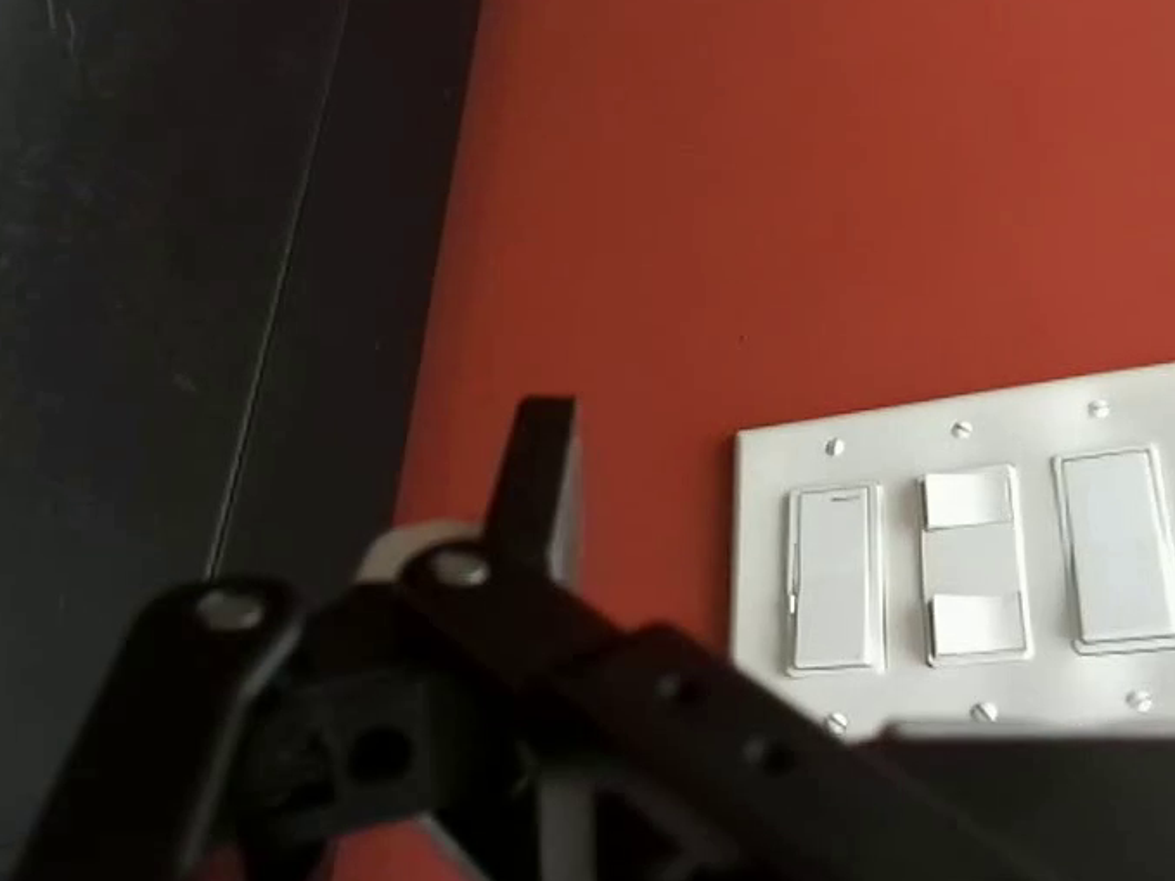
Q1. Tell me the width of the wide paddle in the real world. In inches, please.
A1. around 1.2 inches

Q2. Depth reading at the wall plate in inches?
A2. around 16.6 inches

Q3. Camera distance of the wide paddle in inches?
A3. around 15.2 inches

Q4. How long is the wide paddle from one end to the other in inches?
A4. around 2.4 inches

